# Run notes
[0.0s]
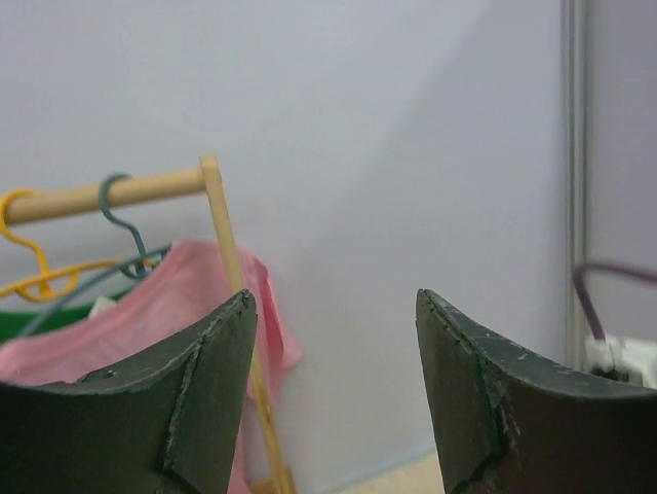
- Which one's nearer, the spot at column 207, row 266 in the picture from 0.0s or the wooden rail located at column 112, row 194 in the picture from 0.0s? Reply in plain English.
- The wooden rail located at column 112, row 194 in the picture from 0.0s, it seems.
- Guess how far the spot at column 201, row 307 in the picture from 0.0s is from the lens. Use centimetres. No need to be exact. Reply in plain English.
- Somewhere near 49 cm.
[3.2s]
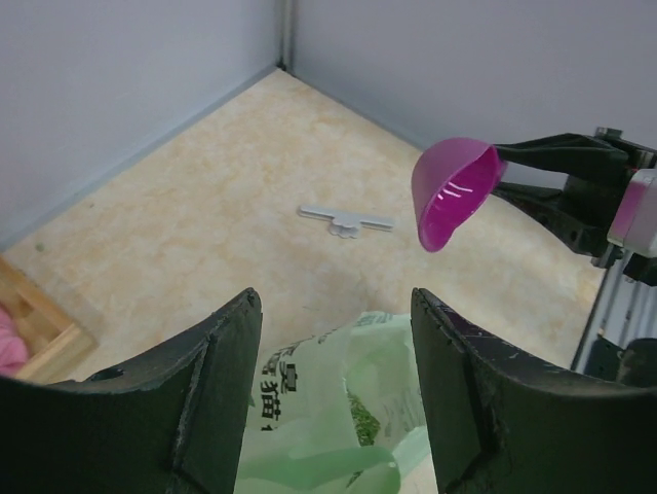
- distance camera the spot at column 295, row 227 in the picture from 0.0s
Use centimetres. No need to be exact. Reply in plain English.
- The spot at column 295, row 227 in the picture from 0.0s sits about 62 cm away.
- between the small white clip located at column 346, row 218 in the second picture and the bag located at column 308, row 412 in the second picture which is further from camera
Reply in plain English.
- The small white clip is farther.
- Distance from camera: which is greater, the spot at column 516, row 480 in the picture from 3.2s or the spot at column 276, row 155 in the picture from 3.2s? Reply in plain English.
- My answer is the spot at column 276, row 155 in the picture from 3.2s.
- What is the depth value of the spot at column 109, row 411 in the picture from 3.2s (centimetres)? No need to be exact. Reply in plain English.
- It's 5 cm away.
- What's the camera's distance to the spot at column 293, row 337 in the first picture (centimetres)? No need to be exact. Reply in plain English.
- It's roughly 65 cm from the lens.
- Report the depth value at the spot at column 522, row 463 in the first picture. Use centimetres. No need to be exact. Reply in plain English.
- 7 cm or so.
